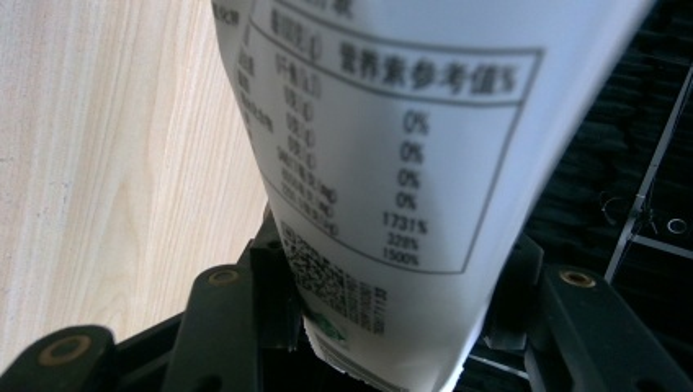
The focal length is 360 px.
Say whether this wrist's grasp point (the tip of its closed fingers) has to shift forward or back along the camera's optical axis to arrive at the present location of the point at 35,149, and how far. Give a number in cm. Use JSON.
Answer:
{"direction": "forward", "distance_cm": 3.2}

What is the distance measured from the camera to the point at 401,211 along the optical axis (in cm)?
5.1

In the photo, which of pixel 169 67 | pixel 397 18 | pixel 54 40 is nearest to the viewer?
pixel 397 18

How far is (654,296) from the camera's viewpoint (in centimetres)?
112.3

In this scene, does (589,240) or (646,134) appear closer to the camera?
(646,134)

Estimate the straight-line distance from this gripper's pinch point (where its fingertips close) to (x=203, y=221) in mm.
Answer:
227

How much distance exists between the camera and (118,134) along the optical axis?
184mm

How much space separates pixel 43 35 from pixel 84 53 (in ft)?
0.057

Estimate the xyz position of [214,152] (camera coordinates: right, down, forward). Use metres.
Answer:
(-0.105, -0.034, 0.285)

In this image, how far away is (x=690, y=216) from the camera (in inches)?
41.20

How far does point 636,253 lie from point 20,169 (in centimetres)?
146.4

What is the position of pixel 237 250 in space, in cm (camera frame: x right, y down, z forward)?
(-12.0, 6.2, 39.6)

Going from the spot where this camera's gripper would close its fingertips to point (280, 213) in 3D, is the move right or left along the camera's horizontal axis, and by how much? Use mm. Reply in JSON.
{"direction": "left", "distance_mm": 21}

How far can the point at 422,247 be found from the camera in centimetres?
5.5

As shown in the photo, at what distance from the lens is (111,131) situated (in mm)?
179

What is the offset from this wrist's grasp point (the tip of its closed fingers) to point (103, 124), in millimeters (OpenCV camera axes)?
(-127, -41, 60)

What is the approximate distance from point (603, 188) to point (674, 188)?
169 millimetres

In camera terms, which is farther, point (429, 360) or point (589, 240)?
point (589, 240)

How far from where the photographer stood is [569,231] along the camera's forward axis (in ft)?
4.038

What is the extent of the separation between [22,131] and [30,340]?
0.332ft

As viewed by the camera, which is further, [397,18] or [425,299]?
[425,299]

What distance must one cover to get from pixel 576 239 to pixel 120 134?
1.405m

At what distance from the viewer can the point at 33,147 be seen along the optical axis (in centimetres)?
14.3

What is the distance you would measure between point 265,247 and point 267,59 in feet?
0.150

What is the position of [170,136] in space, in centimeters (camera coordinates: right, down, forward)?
(-11.1, -3.8, 22.5)

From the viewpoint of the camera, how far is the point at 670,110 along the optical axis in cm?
103.5

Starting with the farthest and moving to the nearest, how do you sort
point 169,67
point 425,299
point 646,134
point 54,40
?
point 646,134 → point 169,67 → point 54,40 → point 425,299
